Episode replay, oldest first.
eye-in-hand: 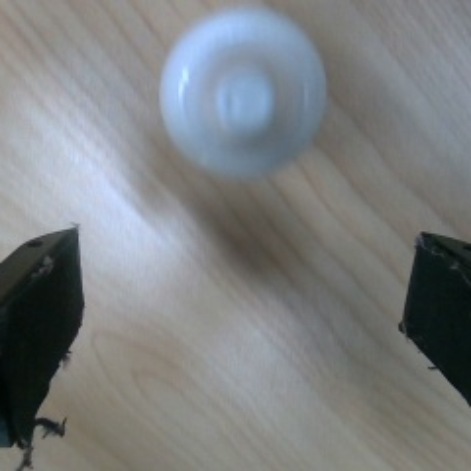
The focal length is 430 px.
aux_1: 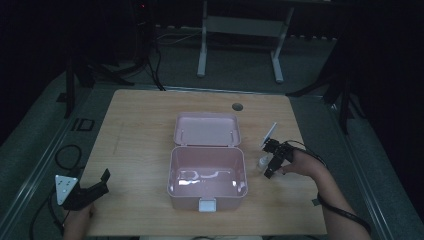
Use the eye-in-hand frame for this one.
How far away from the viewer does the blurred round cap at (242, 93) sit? 12.3 centimeters.
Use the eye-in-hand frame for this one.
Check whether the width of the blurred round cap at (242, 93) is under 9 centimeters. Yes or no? Yes.
